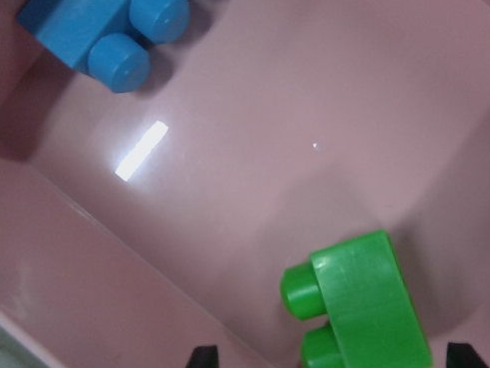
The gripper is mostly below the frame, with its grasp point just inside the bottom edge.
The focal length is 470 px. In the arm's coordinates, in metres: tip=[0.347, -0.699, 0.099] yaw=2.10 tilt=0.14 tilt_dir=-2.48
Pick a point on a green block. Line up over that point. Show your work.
Green block: pixel (371, 344)
Spot straight below the gripper: (325, 323)
Gap right in the picture ≈ 0.021 m
Gap up in the picture ≈ -0.010 m
Picture right, in the arm's axes = (cos(yaw), sin(yaw)) = (cos(2.10), sin(2.10)) = (-0.505, 0.863)
Picture up, in the arm's axes = (-sin(yaw), cos(yaw)) = (-0.863, -0.505)
Move = gap right × picture right + gap up × picture up = 0.021 × (-0.505, 0.863) + (-0.010) × (-0.863, -0.505) = (-0.002, 0.023) m
Target = tip + move = (0.347, -0.699) + (-0.002, 0.023) = (0.345, -0.676) m
Distance to move = √((-0.002)² + 0.023²) = 0.023 m
Already lined up (within 0.02 m)? 0.023 ≥ 0.02, so no
